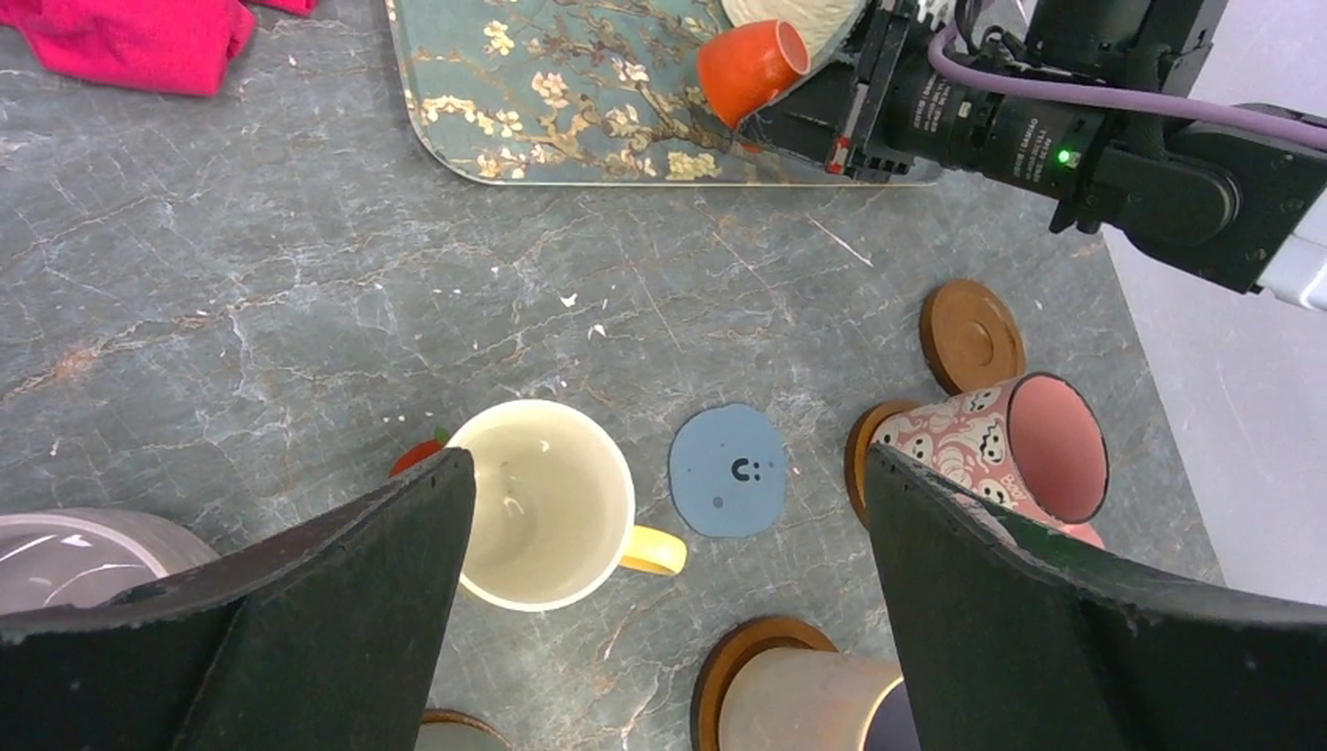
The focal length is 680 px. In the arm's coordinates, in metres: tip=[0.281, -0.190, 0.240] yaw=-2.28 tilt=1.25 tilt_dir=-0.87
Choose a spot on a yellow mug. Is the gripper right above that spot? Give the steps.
Yellow mug: at (554, 532)
Where the gripper would land: (472, 548)
Offset right in the image ≈ 0.034 m
Offset up in the image ≈ 0.007 m
Image right, in the arm's axes = (cos(yaw), sin(yaw)) = (cos(-2.28), sin(-2.28)) = (-0.651, -0.759)
Image up, in the arm's axes = (-sin(yaw), cos(yaw)) = (0.759, -0.651)
Move = offset right * image right + offset up * image up = 0.034 * (-0.651, -0.759) + 0.007 * (0.759, -0.651) = (-0.017, -0.030) m
Target = tip + move = (0.281, -0.190) + (-0.017, -0.030) = (0.264, -0.220) m
Distance to move = sqrt((-0.017)^2 + (-0.030)^2) = 0.034 m
Lined up (within 0.02 m)? 0.034 >= 0.02, so no
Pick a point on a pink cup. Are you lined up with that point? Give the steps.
Pink cup: at (1011, 438)
Where the gripper would land: (472, 548)
Offset right in the image ≈ 0.282 m
Offset up in the image ≈ 0.061 m
Image right, in the arm's axes = (cos(yaw), sin(yaw)) = (cos(-2.28), sin(-2.28)) = (-0.651, -0.759)
Image up, in the arm's axes = (-sin(yaw), cos(yaw)) = (0.759, -0.651)
Move = offset right * image right + offset up * image up = 0.282 * (-0.651, -0.759) + 0.061 * (0.759, -0.651) = (-0.137, -0.254) m
Target = tip + move = (0.281, -0.190) + (-0.137, -0.254) = (0.144, -0.444) m
Distance to move = sqrt((-0.137)^2 + (-0.254)^2) = 0.289 m
Lined up (within 0.02 m)? 0.289 >= 0.02, so no
